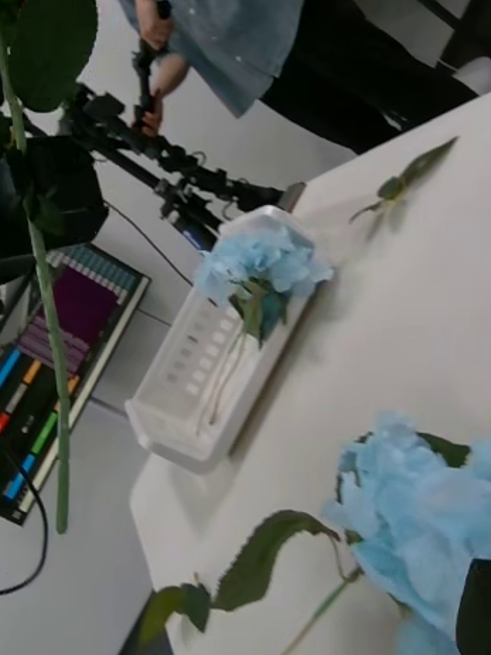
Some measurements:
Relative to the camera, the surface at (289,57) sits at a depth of 61.6 in.
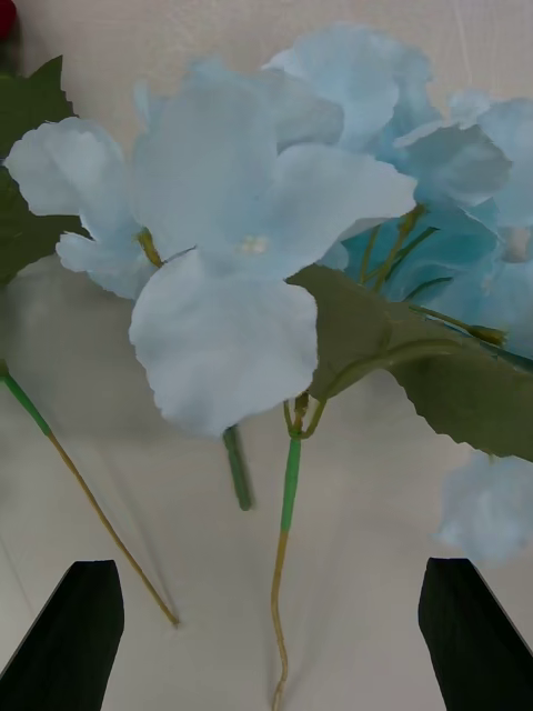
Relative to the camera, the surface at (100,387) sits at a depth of 9.0 in.
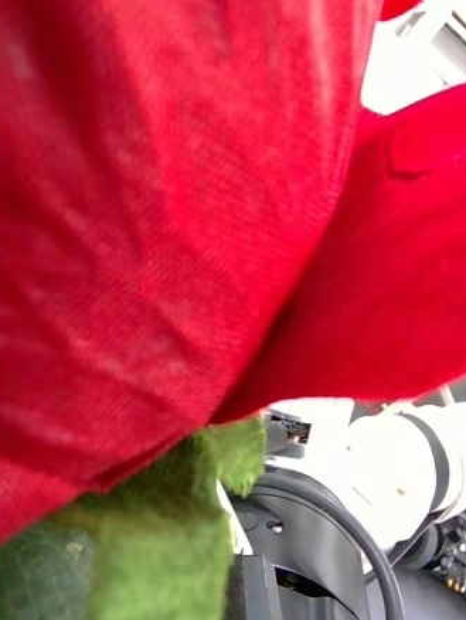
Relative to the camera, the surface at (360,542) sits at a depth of 9.0 in.
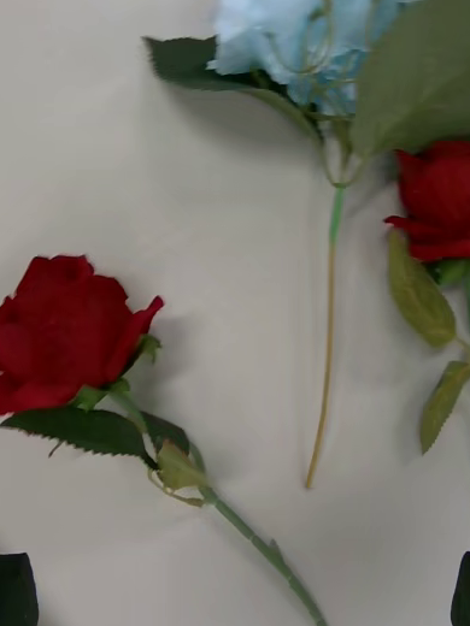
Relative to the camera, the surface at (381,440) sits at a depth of 11.0 in.
